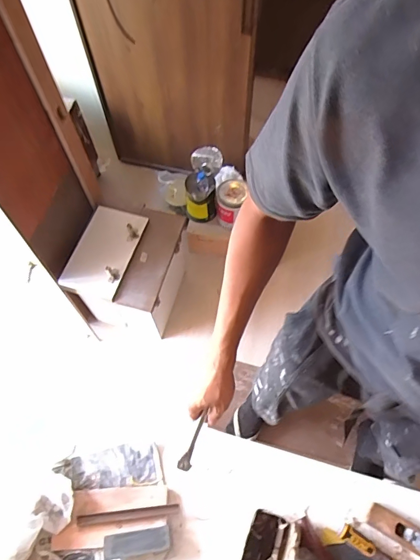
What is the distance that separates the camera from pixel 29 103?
123.0 centimetres

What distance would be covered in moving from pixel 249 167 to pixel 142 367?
5.167 feet

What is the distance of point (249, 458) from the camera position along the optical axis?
997 millimetres

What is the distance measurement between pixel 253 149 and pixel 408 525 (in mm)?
946

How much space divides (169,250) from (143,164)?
1.015m

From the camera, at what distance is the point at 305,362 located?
634 mm

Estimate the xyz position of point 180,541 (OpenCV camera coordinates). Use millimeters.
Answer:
(-69, 612, 925)

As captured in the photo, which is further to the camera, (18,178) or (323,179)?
(18,178)

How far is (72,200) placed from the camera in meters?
1.669

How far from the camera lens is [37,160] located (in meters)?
1.438

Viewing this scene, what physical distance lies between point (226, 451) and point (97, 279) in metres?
0.874

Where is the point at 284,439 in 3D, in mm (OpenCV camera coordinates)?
(249, 529, 1291)

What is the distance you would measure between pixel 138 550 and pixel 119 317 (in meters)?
1.092

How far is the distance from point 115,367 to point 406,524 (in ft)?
4.339

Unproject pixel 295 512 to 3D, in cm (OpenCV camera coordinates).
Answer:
(20.5, 55.7, 93.4)

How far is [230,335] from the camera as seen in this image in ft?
1.831

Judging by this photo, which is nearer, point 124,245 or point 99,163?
point 124,245

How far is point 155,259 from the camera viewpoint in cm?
161.1

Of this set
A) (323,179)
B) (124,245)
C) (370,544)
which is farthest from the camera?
(124,245)

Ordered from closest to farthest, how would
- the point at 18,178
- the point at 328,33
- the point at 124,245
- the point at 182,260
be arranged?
the point at 328,33, the point at 18,178, the point at 124,245, the point at 182,260

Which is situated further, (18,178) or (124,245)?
(124,245)

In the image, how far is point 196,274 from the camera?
1.960 m

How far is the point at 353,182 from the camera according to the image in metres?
0.292
